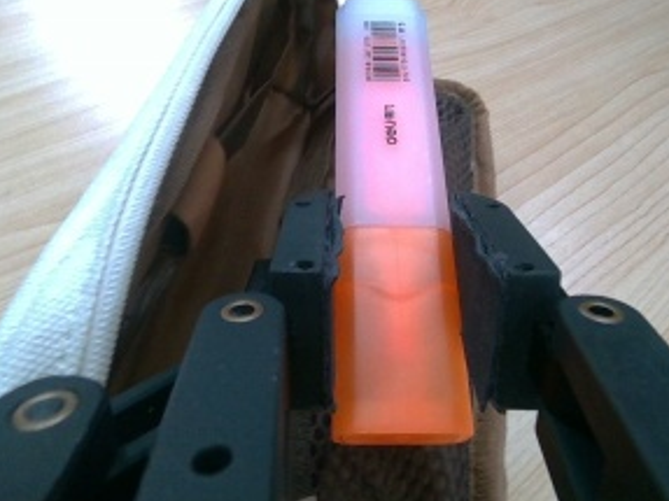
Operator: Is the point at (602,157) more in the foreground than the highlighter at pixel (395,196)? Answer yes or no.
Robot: no
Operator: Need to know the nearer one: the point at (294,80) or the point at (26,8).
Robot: the point at (294,80)
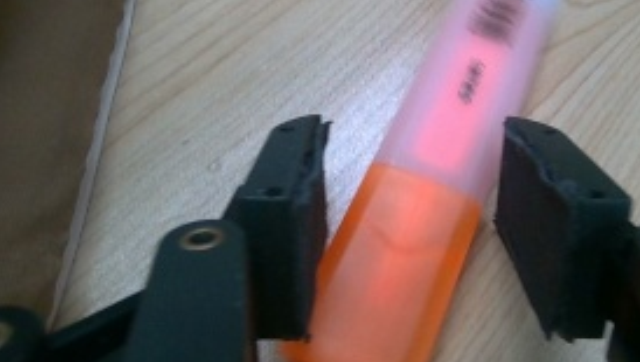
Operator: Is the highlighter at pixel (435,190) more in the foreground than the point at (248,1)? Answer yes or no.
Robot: yes
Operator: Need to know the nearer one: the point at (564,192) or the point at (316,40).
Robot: the point at (564,192)
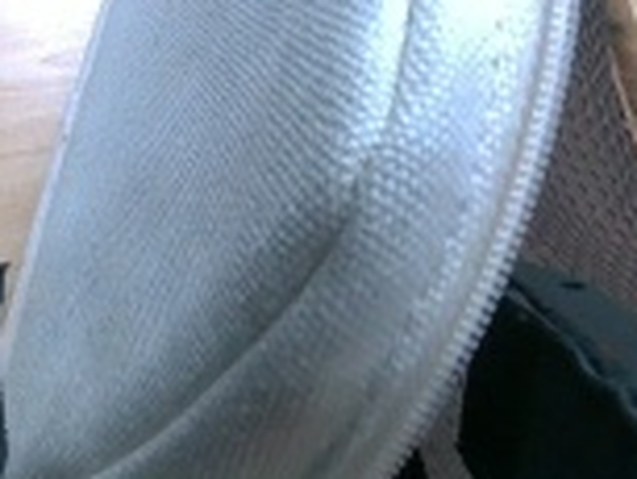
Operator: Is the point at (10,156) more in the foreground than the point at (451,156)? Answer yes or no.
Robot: no
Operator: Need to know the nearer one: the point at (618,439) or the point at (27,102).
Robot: the point at (618,439)
